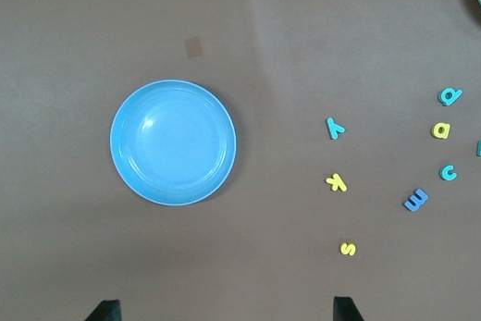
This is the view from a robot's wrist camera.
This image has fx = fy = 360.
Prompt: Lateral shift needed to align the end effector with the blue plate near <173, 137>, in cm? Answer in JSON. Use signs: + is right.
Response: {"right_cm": -11.7}

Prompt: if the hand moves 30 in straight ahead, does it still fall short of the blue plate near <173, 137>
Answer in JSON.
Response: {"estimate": false}

